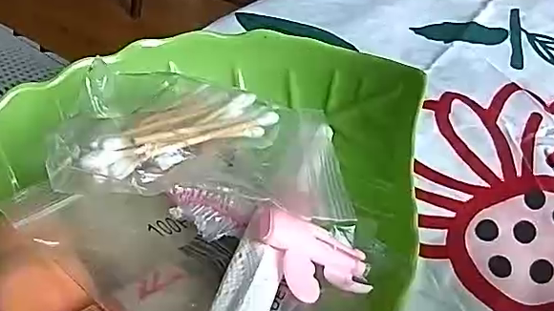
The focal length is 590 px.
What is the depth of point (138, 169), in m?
0.189
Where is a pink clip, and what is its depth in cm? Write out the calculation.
Location: (303, 247)
Endpoints: (254, 231), (361, 293)
Size in pixels = sqrt((361 - 254)^2 + (293 - 231)^2) = 124 px
True size ≈ 3.8 cm
Depth = focal length * true size / size in pixels = 590 * 3.8 / 124 = 18.1 cm
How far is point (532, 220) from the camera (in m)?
0.238
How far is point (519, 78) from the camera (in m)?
0.321
